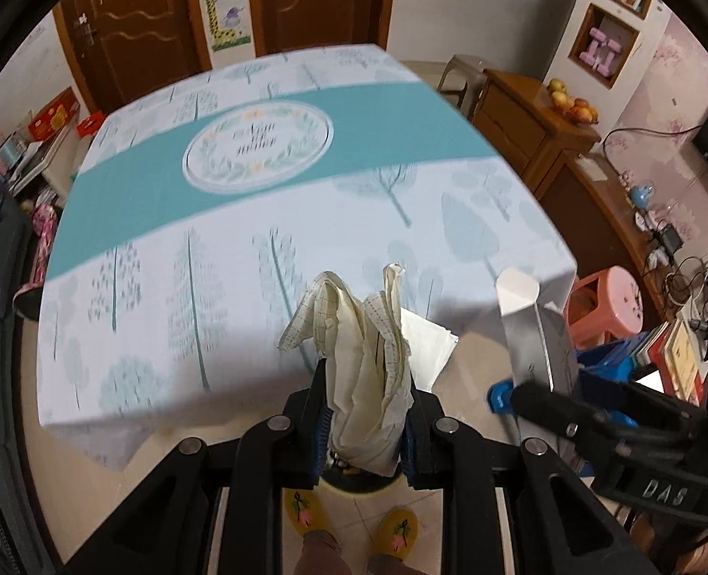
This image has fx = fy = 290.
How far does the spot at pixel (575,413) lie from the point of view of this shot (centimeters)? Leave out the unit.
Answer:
8.8
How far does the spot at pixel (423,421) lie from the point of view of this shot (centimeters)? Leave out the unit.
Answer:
7.9
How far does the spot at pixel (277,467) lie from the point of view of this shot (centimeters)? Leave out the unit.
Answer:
6.5
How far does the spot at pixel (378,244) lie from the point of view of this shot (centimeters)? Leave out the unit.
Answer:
26.8
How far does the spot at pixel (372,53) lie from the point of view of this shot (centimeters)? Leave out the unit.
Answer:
50.0
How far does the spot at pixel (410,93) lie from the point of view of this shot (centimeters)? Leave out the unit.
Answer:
40.8
